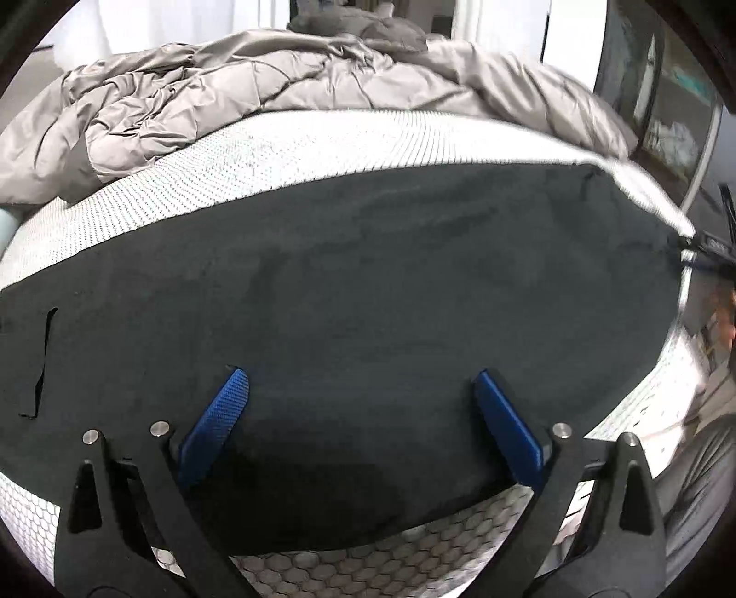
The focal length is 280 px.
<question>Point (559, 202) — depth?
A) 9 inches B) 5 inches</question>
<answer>A</answer>
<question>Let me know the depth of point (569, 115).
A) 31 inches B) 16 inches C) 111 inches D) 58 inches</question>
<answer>B</answer>
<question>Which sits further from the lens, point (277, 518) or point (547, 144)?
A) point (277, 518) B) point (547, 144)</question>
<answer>B</answer>
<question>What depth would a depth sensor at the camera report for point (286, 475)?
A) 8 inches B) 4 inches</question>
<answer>B</answer>
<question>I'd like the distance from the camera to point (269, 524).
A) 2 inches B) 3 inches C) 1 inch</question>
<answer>B</answer>
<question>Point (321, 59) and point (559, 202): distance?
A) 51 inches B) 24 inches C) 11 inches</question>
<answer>B</answer>
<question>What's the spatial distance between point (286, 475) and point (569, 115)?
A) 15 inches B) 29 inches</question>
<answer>B</answer>
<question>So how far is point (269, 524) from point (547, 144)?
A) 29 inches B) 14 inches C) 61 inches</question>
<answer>A</answer>
